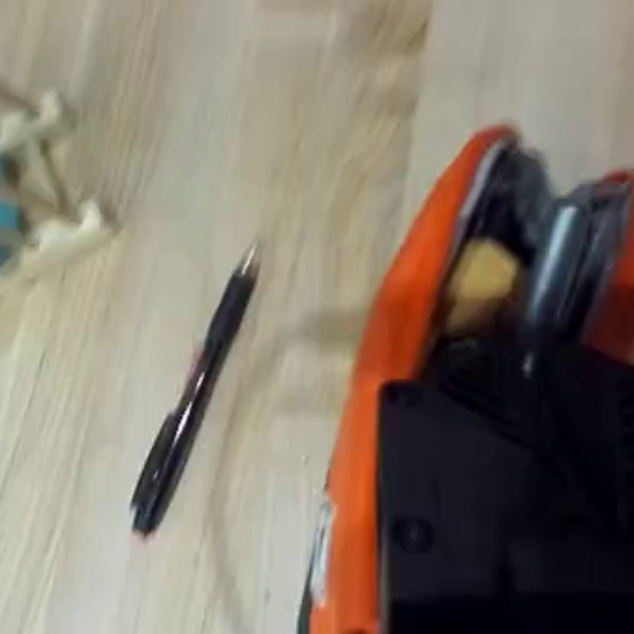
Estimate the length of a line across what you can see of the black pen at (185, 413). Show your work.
Physical span ≈ 14.1 cm
Endpoints: (137, 533), (252, 246)
Span in pixels = √((252 − 137)² + (533 − 246)²) = 309 px
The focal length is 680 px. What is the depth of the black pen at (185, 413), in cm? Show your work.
Distance = focal length × physical span / span in pixels = 680 × 14.1 / 309 = 31.0 cm
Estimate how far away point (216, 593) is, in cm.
30.3
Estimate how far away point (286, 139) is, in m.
0.336
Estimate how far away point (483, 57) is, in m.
0.324
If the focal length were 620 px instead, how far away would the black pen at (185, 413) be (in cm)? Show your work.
Distance = focal length × physical span / span in pixels = 620 × 14.1 / 309 = 28.3 cm
